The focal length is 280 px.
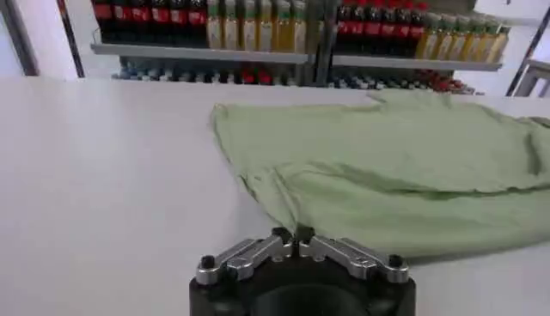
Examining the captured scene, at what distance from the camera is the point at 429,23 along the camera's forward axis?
129.2cm

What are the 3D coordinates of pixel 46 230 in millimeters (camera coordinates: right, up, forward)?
(-199, -60, 244)

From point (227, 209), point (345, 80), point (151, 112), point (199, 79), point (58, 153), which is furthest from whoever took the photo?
point (345, 80)

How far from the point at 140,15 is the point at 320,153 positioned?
3.612ft

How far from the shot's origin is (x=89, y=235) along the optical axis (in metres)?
0.243

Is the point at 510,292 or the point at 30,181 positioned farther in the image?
the point at 30,181

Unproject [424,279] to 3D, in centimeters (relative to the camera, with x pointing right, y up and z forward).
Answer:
(12.5, -9.9, 23.5)

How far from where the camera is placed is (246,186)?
1.042 ft

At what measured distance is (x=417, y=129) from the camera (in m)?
0.469

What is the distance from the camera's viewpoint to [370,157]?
38.1 centimetres

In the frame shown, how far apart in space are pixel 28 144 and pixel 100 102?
143mm

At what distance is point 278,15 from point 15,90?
1002 millimetres

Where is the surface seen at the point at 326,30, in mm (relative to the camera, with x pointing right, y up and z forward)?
(203, 520, 1120)

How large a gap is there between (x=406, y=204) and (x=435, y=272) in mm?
78

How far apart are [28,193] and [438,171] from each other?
465mm

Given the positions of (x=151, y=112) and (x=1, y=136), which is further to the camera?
(x=151, y=112)

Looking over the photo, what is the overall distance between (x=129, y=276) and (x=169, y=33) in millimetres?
1190

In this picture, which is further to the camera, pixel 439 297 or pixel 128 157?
pixel 128 157

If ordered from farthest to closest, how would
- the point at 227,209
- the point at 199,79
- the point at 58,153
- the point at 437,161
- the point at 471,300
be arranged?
1. the point at 199,79
2. the point at 437,161
3. the point at 58,153
4. the point at 227,209
5. the point at 471,300

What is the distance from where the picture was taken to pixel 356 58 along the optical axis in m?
1.279

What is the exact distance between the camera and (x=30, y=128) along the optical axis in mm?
379

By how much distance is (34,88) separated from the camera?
0.488 meters

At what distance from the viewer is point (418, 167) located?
1.202 feet
